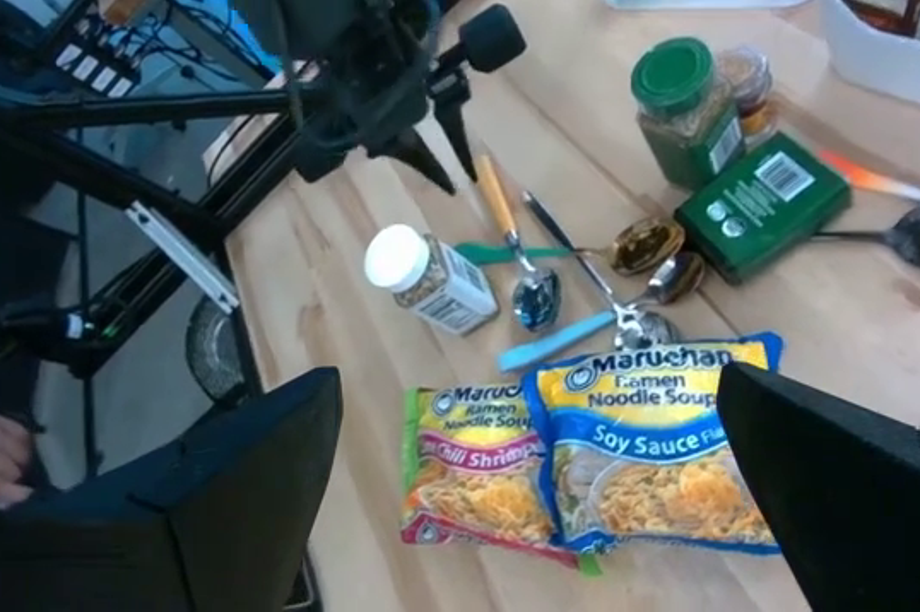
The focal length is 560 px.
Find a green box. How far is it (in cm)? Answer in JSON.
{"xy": [765, 192], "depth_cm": 32.8}
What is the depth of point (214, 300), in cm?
61.8
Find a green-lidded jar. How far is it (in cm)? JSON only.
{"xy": [679, 100], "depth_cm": 29.4}
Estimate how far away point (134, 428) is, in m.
2.156
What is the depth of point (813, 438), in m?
0.087
